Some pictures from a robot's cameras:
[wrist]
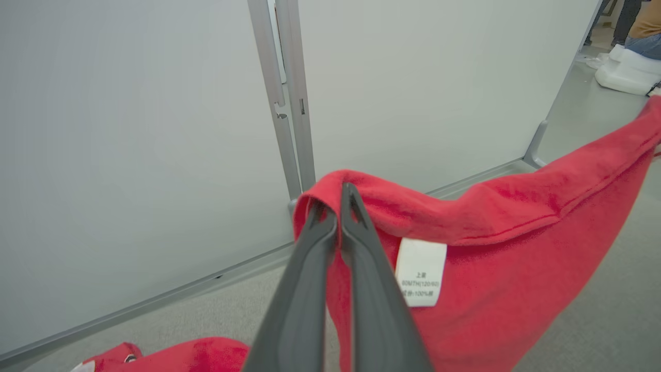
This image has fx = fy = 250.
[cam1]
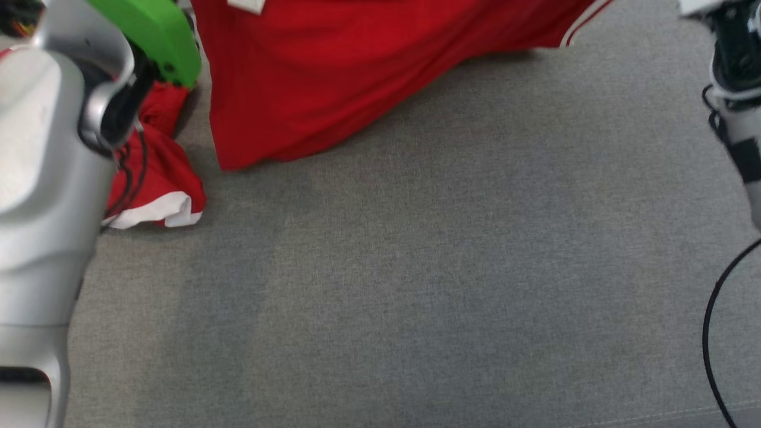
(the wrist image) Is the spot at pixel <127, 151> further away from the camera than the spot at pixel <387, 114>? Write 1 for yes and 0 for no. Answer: 0
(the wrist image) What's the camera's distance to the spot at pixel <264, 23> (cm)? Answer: 42.2 centimetres
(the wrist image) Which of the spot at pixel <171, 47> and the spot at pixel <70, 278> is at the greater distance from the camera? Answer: the spot at pixel <70, 278>
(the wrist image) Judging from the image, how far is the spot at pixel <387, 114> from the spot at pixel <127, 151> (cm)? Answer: 55.1 centimetres
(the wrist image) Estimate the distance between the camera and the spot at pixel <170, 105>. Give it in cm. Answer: 43.3 centimetres
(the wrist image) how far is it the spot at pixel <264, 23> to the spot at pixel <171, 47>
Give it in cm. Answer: 15.4 centimetres
